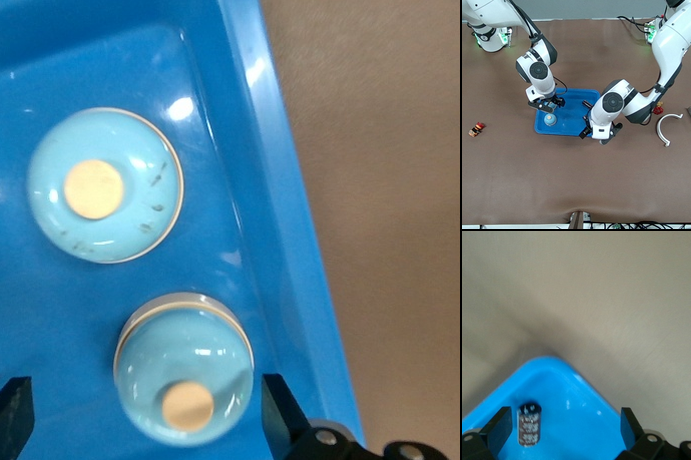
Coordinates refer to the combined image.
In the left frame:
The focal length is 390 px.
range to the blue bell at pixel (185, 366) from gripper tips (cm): 2
